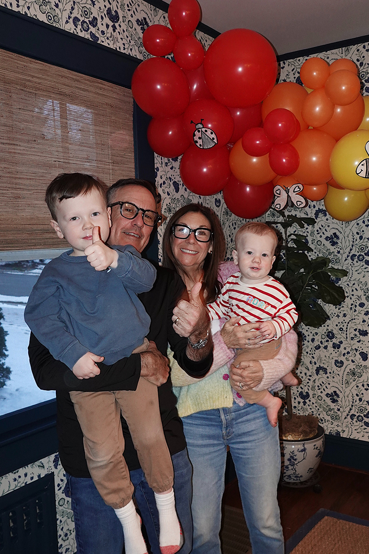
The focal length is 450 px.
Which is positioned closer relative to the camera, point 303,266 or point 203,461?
point 203,461

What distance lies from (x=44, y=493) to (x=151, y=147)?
1.79 m

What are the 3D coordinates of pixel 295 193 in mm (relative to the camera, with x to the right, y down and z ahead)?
(612, -462, 2496)

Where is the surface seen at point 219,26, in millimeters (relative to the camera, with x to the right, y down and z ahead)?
(227, -1632, 2951)

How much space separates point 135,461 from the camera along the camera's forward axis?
1.41 meters

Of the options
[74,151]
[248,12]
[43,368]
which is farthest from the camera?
[248,12]

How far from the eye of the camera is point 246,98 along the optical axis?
2141 mm

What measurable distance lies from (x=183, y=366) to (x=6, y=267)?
0.97 m

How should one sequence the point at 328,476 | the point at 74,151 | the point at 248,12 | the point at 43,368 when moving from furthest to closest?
the point at 328,476
the point at 248,12
the point at 74,151
the point at 43,368

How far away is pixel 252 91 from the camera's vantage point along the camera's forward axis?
2098 millimetres

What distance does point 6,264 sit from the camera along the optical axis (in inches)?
78.8

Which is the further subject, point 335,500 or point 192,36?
point 335,500

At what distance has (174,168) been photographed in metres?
2.81

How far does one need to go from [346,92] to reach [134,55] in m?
1.13

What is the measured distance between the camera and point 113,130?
2.33 meters

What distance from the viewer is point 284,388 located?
3.46 m

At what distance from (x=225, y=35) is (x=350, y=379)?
246 cm

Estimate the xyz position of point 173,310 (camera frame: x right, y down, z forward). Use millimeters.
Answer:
(-38, 113, 1512)

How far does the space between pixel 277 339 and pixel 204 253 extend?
1.48ft

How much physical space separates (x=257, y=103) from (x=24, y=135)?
1134 mm

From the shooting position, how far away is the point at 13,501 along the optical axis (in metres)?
1.88

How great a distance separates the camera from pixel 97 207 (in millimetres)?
1289

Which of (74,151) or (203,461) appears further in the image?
(74,151)
